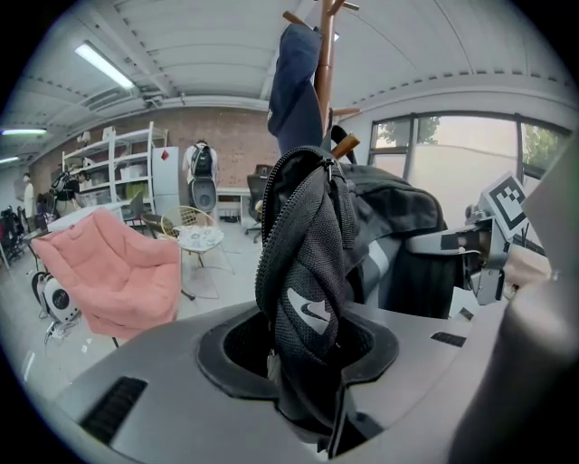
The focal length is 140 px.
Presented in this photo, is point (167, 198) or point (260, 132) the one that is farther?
point (260, 132)

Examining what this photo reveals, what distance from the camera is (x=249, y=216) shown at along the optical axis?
2.636 meters

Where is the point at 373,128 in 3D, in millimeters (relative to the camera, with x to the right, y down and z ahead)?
(1660, -2124, 2161)

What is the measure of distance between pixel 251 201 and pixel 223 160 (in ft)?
4.776

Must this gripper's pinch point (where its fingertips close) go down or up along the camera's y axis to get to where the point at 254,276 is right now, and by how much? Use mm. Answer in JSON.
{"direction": "down", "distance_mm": 437}

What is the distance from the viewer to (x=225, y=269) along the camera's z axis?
4.784 ft

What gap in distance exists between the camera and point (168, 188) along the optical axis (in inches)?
74.37

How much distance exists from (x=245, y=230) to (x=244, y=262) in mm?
997

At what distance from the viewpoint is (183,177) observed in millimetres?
2113

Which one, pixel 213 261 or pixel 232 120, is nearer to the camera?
pixel 213 261

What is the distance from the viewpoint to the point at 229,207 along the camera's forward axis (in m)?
2.865

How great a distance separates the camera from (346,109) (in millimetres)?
193

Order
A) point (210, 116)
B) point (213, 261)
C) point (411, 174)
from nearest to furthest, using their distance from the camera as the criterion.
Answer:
point (213, 261) → point (411, 174) → point (210, 116)

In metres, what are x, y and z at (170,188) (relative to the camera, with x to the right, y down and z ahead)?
(-2.166, -0.763, 1.902)

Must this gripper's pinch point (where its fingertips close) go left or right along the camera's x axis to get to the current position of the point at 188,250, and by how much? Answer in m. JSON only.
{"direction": "left", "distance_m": 0.791}

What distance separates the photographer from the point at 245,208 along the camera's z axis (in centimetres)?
258.7

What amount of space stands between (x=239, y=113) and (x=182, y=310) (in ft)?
11.487

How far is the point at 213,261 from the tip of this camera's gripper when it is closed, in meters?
1.782

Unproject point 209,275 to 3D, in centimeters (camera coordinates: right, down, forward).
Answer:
(-89.9, 48.1, 131.6)

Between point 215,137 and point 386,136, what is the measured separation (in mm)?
3487

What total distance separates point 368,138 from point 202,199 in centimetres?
325.8

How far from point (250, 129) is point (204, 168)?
1723mm

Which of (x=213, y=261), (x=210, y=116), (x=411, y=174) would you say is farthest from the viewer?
(x=210, y=116)

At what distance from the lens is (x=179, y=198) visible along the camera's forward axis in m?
2.067

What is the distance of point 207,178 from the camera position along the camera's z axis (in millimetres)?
1586

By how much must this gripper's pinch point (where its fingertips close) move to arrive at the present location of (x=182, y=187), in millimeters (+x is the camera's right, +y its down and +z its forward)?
(-2096, -902, 2012)
